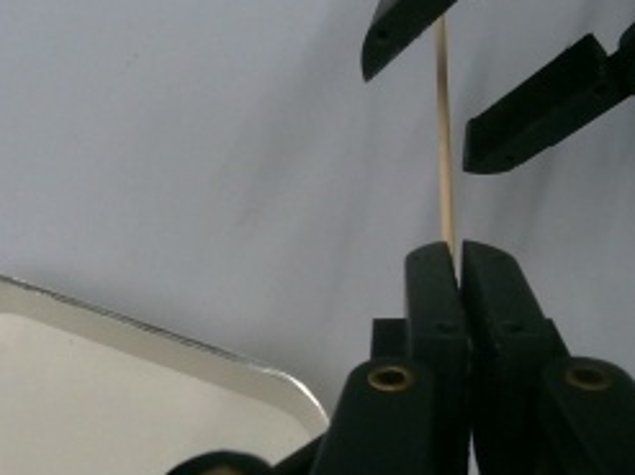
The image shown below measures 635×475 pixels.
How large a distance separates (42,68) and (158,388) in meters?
0.147

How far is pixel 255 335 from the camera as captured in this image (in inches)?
6.97

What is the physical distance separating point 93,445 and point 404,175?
126 millimetres

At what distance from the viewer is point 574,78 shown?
125 millimetres

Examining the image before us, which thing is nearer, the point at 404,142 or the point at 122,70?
the point at 404,142

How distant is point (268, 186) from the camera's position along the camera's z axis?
0.651ft

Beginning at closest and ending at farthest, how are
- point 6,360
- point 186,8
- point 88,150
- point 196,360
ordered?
1. point 196,360
2. point 6,360
3. point 88,150
4. point 186,8

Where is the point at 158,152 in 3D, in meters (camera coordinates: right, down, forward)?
(-0.057, -0.031, 0.214)

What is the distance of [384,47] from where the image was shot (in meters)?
0.128

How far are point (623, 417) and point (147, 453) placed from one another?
0.470 ft

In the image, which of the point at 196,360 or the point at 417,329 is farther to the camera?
the point at 196,360

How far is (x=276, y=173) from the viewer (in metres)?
0.200

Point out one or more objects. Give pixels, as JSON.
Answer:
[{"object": "thin wooden skewer", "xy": [443, 142]}]

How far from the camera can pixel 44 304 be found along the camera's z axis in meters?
0.179

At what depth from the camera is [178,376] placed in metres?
0.173

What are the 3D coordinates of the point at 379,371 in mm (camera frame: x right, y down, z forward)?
(8, 17, 70)

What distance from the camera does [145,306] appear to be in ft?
0.621

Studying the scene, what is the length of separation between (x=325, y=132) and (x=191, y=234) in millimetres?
59
